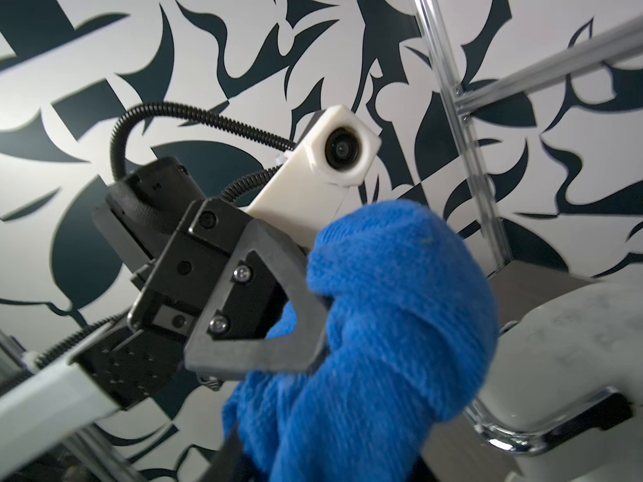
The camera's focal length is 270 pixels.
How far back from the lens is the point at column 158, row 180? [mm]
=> 179 mm.
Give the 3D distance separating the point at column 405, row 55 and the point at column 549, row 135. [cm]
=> 32.8 cm.
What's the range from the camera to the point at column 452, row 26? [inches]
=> 22.1 in.
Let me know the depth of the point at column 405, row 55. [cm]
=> 59.8 cm.
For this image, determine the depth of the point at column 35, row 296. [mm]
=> 477 mm.
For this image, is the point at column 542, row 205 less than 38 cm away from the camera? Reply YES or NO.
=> NO.
